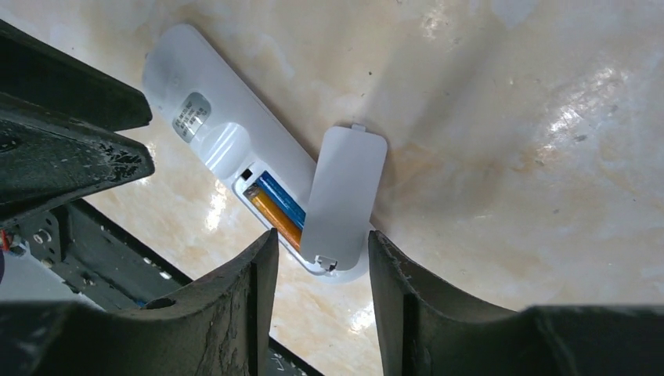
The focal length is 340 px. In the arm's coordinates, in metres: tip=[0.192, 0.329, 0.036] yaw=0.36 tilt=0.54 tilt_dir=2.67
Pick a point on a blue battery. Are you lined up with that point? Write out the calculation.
Blue battery: pixel (266, 182)
Spot straight below the gripper: (323, 237)
Offset right in the image: about -0.029 m
Offset up in the image: about 0.019 m
Image right, in the arm's axes = (cos(yaw), sin(yaw)) = (cos(0.36), sin(0.36)) = (0.936, 0.352)
Image up, in the arm's axes = (-sin(yaw), cos(yaw)) = (-0.352, 0.936)
Move = offset right * image right + offset up * image up = -0.029 * (0.936, 0.352) + 0.019 * (-0.352, 0.936) = (-0.034, 0.008) m
New position = tip + move = (0.192, 0.329) + (-0.034, 0.008) = (0.158, 0.337) m
Length of the move = sqrt((-0.034)^2 + 0.008^2) = 0.035 m
Lined up (within 0.02 m)? 0.035 >= 0.02, so no
